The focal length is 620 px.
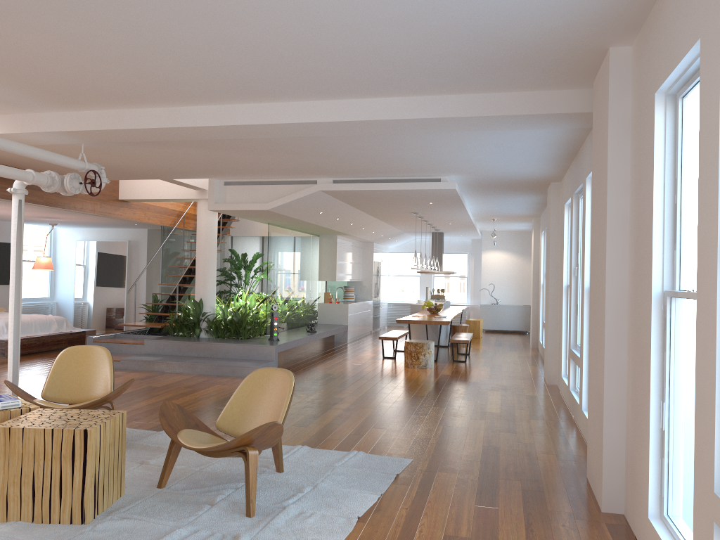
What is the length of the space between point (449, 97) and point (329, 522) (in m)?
3.16

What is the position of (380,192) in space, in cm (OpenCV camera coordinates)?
(28, -104, 837)

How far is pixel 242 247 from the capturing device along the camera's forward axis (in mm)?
14442

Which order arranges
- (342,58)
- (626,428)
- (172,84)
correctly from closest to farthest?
(626,428), (342,58), (172,84)

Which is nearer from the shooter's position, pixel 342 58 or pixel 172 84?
pixel 342 58

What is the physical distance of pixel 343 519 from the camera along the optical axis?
3514 mm

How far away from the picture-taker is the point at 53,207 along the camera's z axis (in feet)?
29.0

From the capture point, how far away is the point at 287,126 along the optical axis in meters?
5.24

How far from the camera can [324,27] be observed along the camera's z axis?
357 centimetres

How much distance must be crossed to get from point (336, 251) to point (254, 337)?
3809 millimetres

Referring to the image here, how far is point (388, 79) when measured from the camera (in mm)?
4459

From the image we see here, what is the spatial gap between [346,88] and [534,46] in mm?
1487

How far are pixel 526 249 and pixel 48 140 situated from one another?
13.1m

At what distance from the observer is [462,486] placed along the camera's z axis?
163 inches

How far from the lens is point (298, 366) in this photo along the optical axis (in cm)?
948

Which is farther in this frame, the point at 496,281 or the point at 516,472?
the point at 496,281

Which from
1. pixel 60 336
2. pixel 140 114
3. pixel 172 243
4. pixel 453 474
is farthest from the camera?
pixel 172 243

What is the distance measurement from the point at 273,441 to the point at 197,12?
2500mm

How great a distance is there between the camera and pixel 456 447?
5105 mm

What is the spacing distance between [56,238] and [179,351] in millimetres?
6817

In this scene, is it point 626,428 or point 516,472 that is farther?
point 516,472

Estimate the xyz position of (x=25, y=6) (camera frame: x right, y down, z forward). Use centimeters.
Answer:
(-181, -142, 337)

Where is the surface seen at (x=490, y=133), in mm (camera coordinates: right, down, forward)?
(1181, -1238, 5644)
